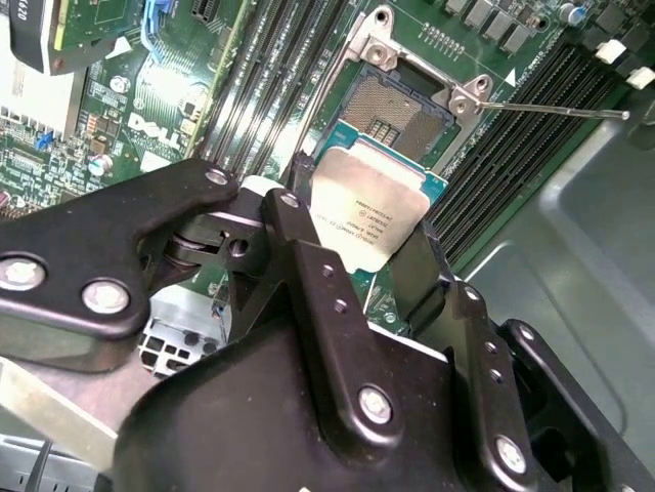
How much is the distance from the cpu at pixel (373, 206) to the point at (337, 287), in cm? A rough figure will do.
7 centimeters.
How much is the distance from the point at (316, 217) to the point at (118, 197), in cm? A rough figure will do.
8 centimeters.
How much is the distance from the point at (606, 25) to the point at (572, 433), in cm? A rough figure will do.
17 centimeters.
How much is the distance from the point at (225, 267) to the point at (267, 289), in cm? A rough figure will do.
2 centimeters.
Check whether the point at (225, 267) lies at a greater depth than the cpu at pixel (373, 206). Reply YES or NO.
NO.
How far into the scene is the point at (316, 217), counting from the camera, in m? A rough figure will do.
0.15 meters.
